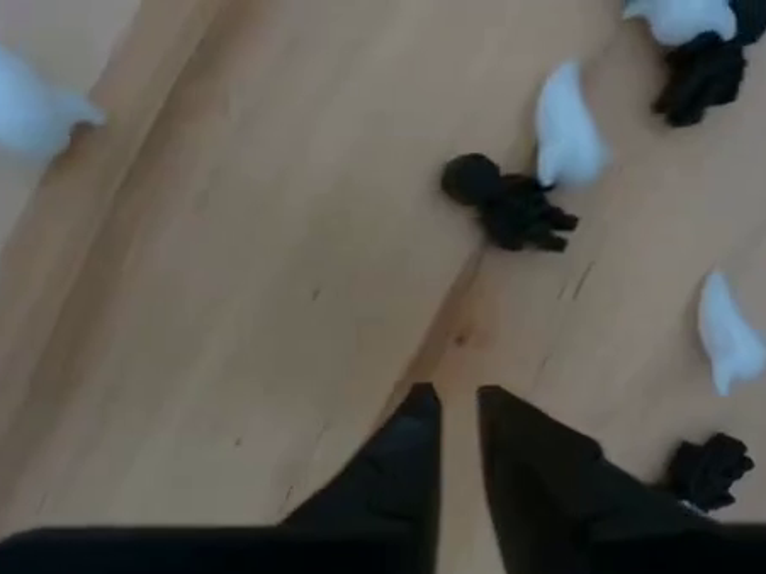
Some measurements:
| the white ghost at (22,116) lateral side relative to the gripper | Left |
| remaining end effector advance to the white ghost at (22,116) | 0.8 inches |
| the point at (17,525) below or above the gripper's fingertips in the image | Below |
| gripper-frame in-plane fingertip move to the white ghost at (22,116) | 3.6 inches to the left, then 2.2 inches up |
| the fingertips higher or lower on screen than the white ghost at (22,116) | Lower |
